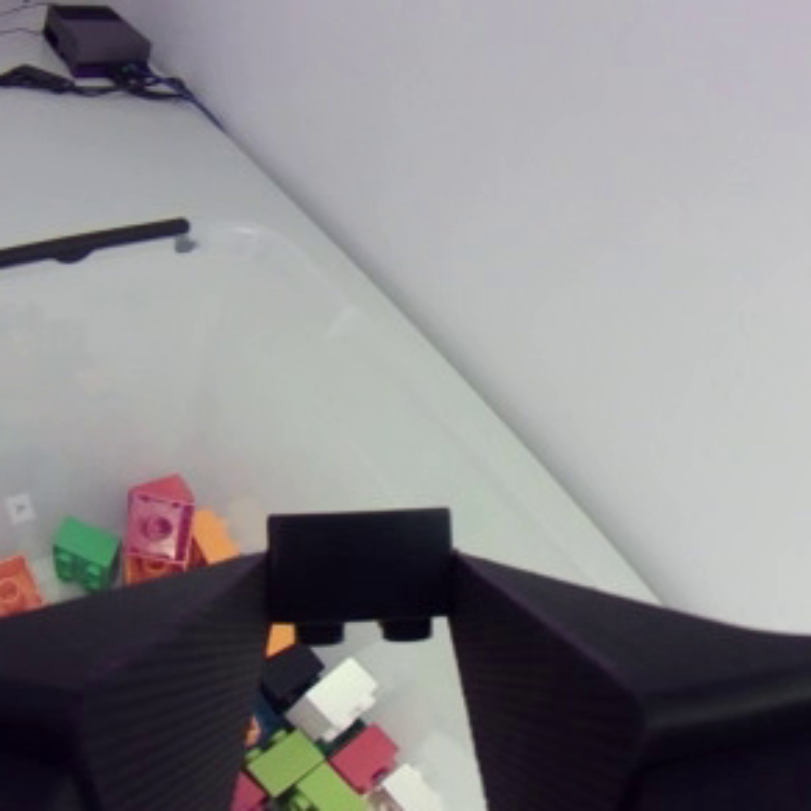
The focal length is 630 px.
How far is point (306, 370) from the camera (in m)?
0.26
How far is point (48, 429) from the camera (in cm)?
25.9
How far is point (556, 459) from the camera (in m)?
0.52
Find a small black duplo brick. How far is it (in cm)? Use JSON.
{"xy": [359, 551], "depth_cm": 10.2}
